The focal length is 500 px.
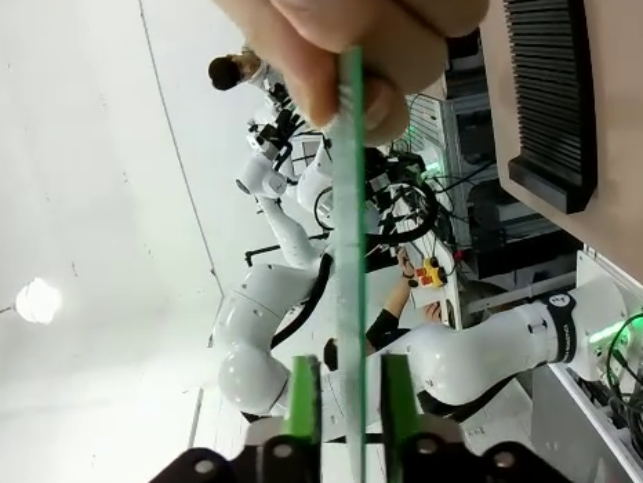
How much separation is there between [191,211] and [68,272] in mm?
1670

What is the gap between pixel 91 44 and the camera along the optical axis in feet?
14.221

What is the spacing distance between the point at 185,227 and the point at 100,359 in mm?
1707

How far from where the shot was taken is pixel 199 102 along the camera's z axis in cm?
474.7

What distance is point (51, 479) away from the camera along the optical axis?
3.256 metres

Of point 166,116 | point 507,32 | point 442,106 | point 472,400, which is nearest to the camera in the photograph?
point 507,32

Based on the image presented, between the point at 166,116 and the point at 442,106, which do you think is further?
the point at 166,116

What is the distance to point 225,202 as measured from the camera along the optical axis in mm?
5215

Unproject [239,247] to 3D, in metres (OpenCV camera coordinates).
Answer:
(-0.908, 0.068, 5.446)

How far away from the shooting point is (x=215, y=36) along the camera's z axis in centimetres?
450.2

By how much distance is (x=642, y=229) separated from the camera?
0.486m

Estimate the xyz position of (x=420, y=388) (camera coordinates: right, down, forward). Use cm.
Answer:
(17.0, 25.4, 82.2)

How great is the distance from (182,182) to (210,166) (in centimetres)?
34.5

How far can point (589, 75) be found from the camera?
0.514 m

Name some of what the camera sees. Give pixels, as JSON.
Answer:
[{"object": "PCB", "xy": [352, 251]}]

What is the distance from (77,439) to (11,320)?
2504mm

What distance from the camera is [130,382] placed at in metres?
4.356

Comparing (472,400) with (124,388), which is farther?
(124,388)
